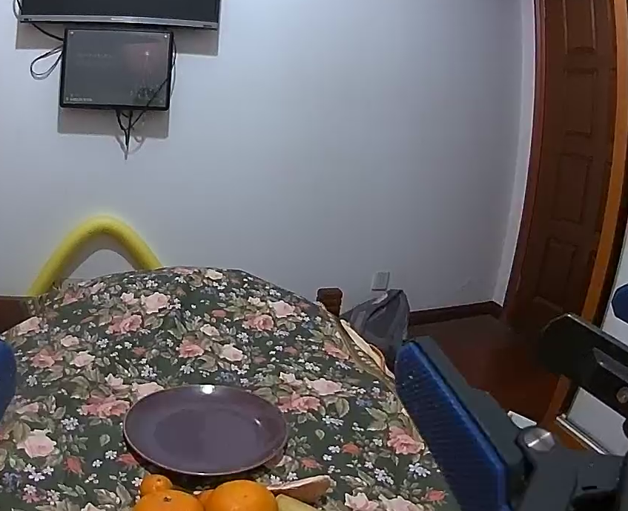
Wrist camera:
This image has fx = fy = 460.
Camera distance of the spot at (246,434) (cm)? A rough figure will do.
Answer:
I'd estimate 52 centimetres.
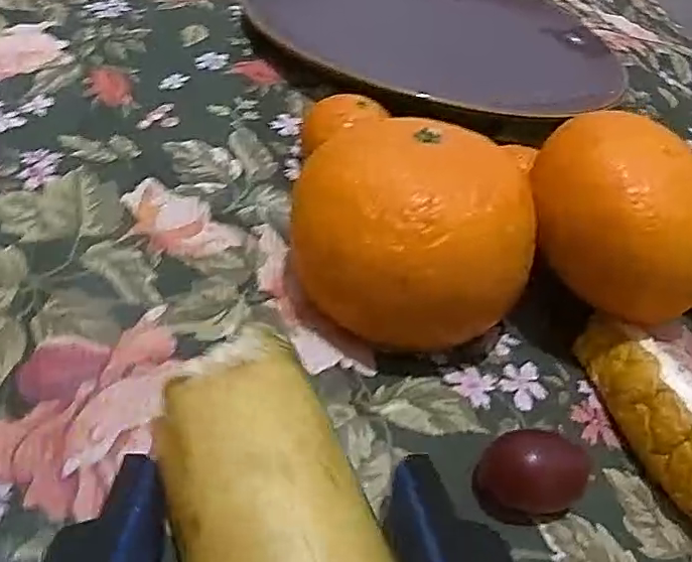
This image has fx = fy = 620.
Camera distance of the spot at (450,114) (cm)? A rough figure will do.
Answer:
I'd estimate 23 centimetres.
